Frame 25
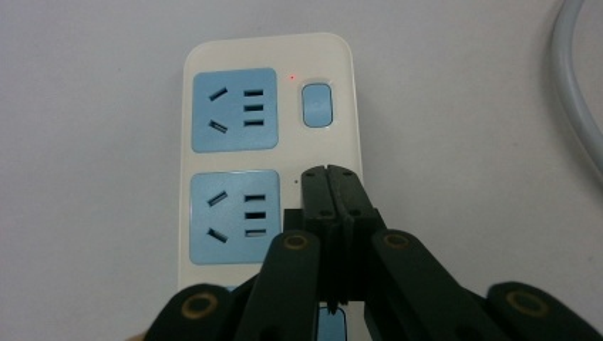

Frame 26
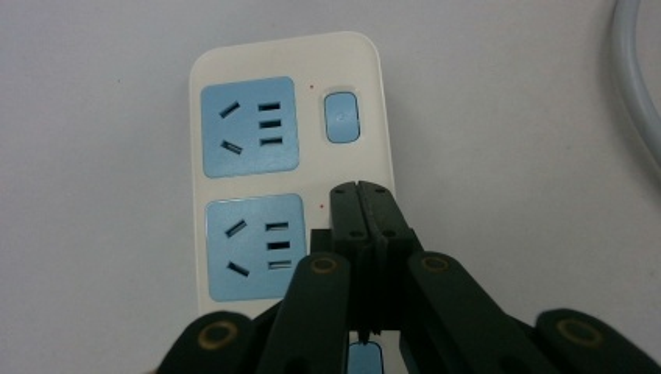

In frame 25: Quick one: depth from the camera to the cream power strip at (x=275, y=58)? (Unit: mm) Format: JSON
{"answer_mm": 126}
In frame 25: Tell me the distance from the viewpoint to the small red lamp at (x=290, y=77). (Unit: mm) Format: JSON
{"answer_mm": 124}
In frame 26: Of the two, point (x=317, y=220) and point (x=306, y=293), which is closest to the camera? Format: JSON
{"answer": "point (x=306, y=293)"}
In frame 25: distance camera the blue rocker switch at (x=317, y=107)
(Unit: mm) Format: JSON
{"answer_mm": 121}
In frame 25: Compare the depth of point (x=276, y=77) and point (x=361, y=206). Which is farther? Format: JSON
{"answer": "point (x=276, y=77)"}
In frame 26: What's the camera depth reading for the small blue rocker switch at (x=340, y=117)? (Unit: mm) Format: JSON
{"answer_mm": 117}
